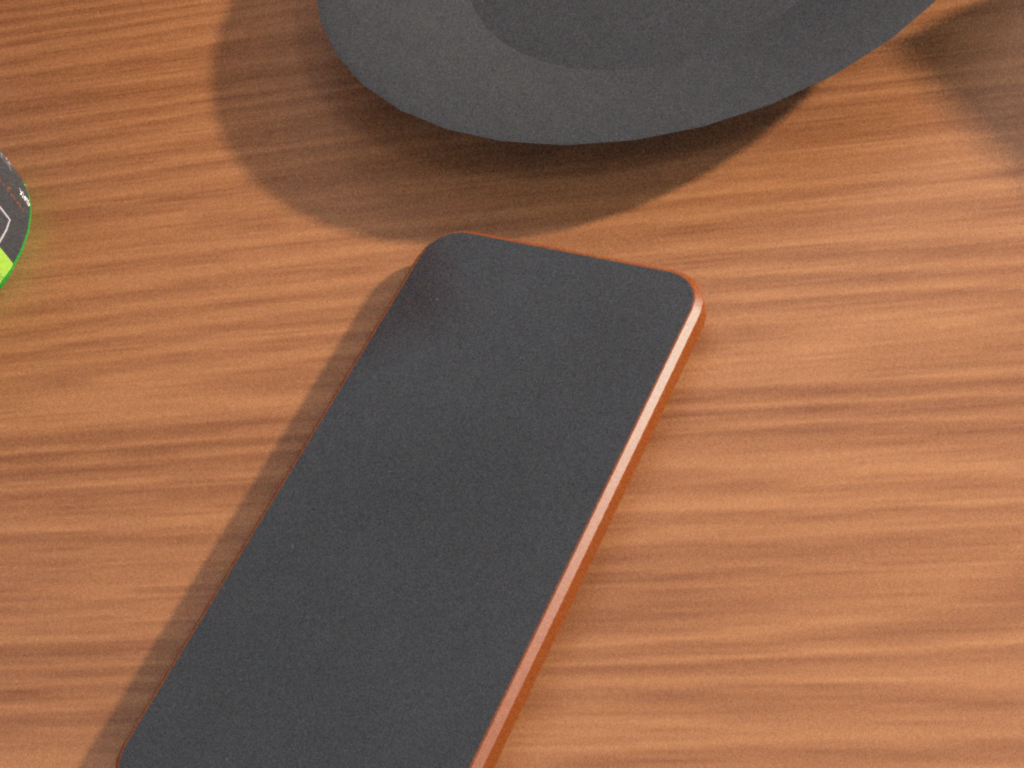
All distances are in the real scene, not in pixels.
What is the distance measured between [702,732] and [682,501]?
0.053 metres

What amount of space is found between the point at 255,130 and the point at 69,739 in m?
0.188

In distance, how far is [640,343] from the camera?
0.342 m

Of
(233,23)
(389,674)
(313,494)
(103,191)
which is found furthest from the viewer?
(233,23)

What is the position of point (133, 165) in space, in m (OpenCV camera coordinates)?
(-0.112, -0.065, 0.442)

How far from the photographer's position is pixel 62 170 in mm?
449

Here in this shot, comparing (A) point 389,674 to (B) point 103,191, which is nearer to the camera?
(A) point 389,674

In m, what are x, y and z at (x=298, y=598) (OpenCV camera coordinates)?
(-0.047, 0.047, 0.325)

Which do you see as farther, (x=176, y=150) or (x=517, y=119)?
(x=176, y=150)

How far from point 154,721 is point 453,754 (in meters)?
0.068

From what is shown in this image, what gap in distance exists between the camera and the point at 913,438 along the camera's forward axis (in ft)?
1.045

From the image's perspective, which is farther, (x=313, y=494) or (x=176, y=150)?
(x=176, y=150)

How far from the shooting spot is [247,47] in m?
0.462

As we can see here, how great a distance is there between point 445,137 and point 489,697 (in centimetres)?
17.4

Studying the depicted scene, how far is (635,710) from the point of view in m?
0.298

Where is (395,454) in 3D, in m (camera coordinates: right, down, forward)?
(-0.027, 0.016, 0.342)

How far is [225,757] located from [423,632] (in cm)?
4.8

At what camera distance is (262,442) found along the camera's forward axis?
1.199ft

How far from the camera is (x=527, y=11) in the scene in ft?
1.411

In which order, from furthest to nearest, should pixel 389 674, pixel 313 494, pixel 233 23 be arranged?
pixel 233 23 → pixel 313 494 → pixel 389 674

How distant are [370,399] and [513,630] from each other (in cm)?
7.4

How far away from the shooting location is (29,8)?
506 millimetres

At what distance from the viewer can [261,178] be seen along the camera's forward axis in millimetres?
423
